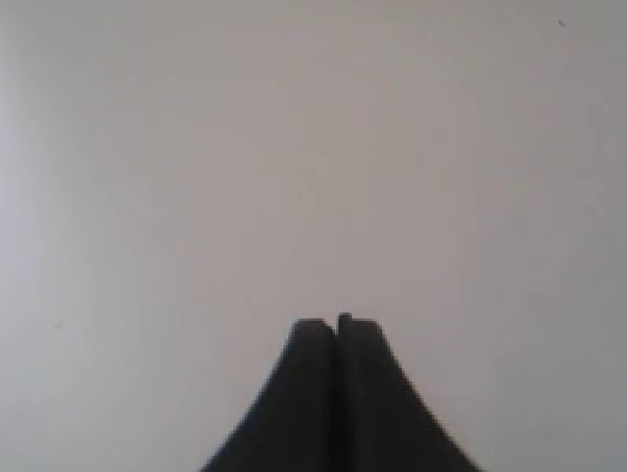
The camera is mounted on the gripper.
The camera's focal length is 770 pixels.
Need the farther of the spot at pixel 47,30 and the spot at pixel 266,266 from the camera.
the spot at pixel 47,30
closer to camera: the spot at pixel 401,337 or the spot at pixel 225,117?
the spot at pixel 401,337
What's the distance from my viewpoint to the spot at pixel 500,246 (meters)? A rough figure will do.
0.29 m
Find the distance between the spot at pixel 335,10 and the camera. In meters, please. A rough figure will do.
0.42 m
